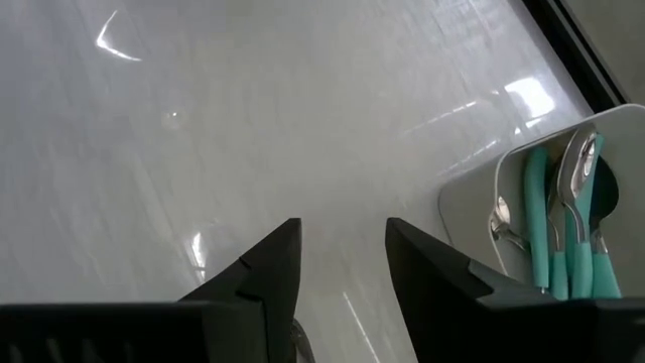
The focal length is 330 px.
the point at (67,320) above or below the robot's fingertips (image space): Below.
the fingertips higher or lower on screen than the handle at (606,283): Higher.
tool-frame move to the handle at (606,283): Right by 7.7 in, then down by 3.8 in, then forward by 3.9 in.
